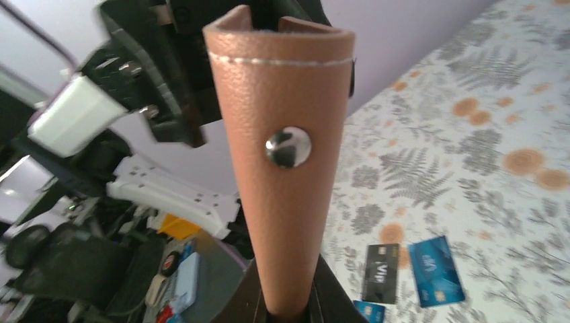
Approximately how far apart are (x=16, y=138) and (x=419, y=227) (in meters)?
0.545

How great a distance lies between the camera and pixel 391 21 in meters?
0.615

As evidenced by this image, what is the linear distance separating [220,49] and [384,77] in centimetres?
71.4

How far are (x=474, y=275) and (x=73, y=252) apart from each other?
2.463m

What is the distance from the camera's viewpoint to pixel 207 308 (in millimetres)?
642

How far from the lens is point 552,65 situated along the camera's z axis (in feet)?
1.363

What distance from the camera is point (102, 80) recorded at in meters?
0.254

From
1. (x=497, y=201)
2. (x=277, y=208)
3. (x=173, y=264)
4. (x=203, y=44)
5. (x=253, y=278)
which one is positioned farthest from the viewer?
(x=173, y=264)

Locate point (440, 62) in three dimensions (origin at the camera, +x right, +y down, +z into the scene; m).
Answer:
(0.316, -0.207, 0.587)

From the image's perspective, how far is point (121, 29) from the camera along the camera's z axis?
0.372 feet

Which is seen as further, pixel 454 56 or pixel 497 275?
pixel 454 56

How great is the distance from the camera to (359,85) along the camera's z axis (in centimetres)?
69.3

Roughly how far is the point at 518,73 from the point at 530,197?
22.3 cm

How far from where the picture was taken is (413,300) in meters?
0.361

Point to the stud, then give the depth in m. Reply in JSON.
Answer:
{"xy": [288, 147], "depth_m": 0.042}

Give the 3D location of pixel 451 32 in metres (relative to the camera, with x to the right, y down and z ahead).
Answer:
(0.367, -0.292, 0.635)

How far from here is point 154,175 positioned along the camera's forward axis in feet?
1.485

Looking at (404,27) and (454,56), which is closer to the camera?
(454,56)
